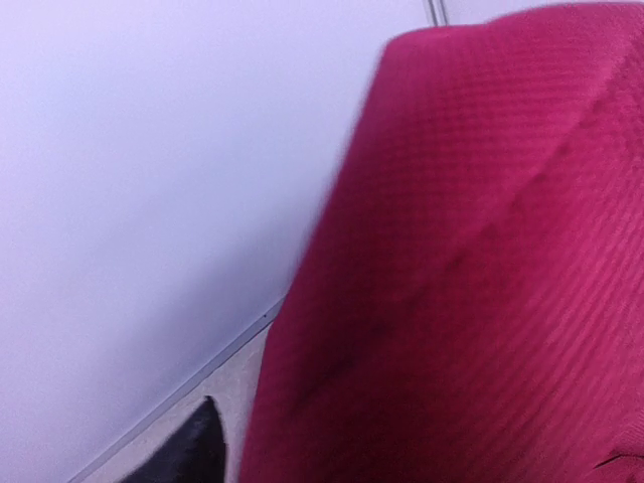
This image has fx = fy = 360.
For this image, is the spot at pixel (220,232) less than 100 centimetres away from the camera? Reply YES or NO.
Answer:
YES
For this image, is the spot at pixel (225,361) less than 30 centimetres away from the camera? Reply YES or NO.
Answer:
NO
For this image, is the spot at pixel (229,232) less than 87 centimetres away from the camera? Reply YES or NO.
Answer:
YES
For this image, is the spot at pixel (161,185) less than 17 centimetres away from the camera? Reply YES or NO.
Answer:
NO
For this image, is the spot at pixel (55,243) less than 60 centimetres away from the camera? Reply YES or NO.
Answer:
YES
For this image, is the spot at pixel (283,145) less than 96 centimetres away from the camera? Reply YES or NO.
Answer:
YES
